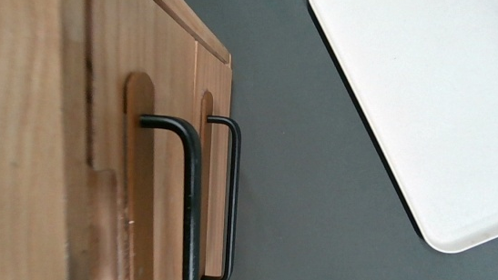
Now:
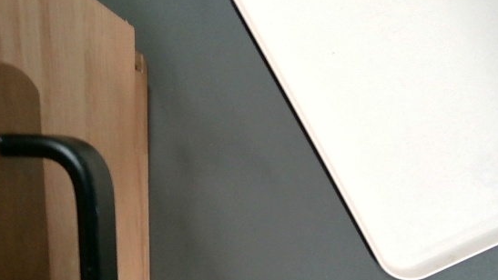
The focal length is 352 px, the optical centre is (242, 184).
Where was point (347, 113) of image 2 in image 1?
[403, 109]
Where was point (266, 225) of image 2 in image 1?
[327, 202]
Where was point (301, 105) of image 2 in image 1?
[364, 102]
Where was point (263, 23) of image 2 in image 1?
[336, 30]
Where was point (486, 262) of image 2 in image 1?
out of view
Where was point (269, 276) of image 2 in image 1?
[326, 246]
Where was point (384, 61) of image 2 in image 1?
[438, 66]
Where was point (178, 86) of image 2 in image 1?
[259, 81]
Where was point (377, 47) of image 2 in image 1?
[433, 54]
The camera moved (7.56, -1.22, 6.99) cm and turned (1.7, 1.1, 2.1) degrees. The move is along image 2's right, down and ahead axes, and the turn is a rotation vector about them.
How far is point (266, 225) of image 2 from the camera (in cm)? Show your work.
In image 1: (327, 202)
Lens distortion: small
With the camera's turn undone = (327, 202) rotated by (-1.7, -1.1, -2.1) degrees = (321, 209)
Disparity in x = 321 - 266 = 55 px
Pixels from centre = 321 - 242 = 79 px
Depth = (focal length · move right - pixels from centre · move ahead) / disparity = (352 · 7.56 - 79 · 6.99) / 55 = (2661.12 - 552.21) / 55 = 2108.91 / 55 = 38.3 cm
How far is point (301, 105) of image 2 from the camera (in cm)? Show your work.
In image 1: (364, 102)
Lens distortion: small
With the camera's turn undone = (364, 102) rotated by (-1.7, -1.1, -2.1) degrees = (353, 109)
Disparity in x = 353 - 301 = 52 px
Pixels from centre = 353 - 242 = 111 px
Depth = (focal length · move right - pixels from centre · move ahead) / disparity = (352 · 7.56 - 111 · 6.99) / 52 = (2661.12 - 775.89) / 52 = 1885.23 / 52 = 36.3 cm
